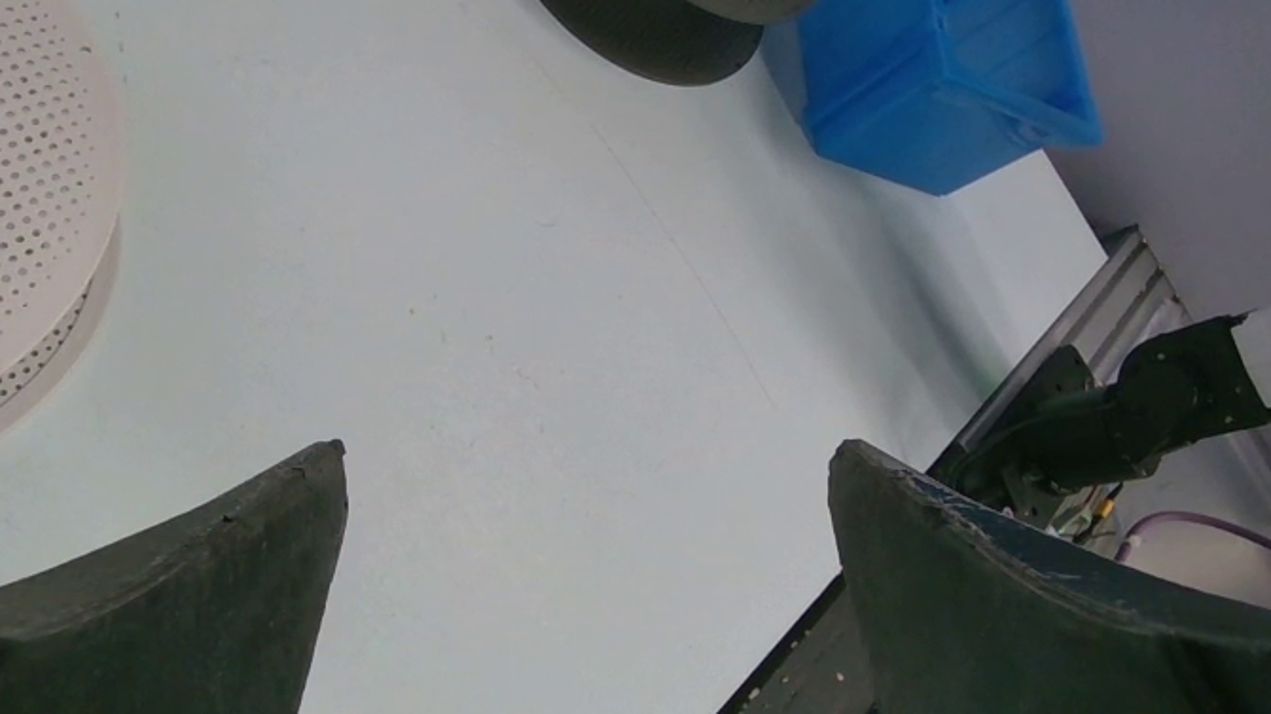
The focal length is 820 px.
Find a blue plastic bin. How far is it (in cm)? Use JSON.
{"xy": [944, 76], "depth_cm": 45.7}
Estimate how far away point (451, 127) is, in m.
0.41
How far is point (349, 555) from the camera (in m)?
0.32
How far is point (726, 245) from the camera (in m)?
0.48
